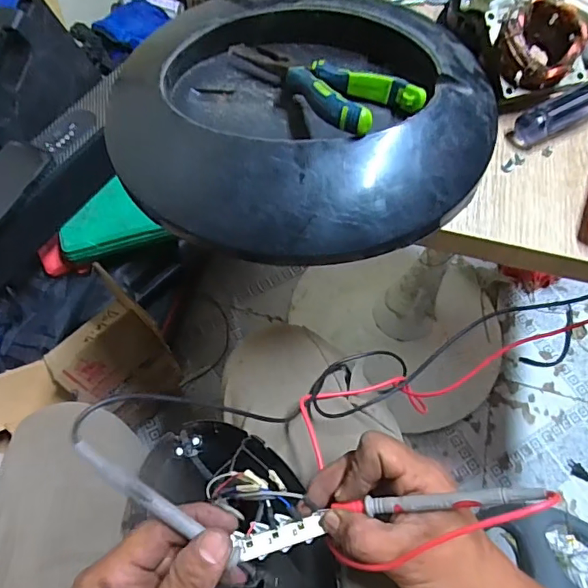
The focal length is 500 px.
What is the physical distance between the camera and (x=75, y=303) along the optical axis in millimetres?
897

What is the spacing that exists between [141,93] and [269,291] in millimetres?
797

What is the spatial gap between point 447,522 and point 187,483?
8.71 inches

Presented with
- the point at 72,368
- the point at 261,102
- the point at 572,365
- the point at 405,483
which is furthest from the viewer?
the point at 572,365

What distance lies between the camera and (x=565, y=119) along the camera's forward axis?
406 millimetres

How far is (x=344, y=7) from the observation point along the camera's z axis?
0.409 meters

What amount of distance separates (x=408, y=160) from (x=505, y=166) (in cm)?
10.3

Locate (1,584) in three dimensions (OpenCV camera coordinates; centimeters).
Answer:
(-22.2, 22.1, 36.7)

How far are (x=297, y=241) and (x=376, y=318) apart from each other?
761 mm

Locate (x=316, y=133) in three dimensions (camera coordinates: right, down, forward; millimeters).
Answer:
(18, -127, 398)

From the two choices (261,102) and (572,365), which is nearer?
(261,102)

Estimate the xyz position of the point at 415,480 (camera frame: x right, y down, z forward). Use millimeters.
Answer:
(80, 123, 327)

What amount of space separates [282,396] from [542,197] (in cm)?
27.7

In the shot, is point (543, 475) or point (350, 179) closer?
point (350, 179)

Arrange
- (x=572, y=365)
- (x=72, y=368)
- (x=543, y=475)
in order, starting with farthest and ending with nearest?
1. (x=572, y=365)
2. (x=543, y=475)
3. (x=72, y=368)

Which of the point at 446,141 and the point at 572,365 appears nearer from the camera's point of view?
the point at 446,141

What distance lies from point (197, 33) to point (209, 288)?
0.771 meters

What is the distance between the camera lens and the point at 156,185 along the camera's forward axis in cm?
36.9

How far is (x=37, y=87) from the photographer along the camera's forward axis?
971 millimetres

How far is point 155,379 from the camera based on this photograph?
2.763ft

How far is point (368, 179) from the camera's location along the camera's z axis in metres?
0.346

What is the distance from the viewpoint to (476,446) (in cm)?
103.3

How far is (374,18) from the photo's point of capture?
40.2 centimetres
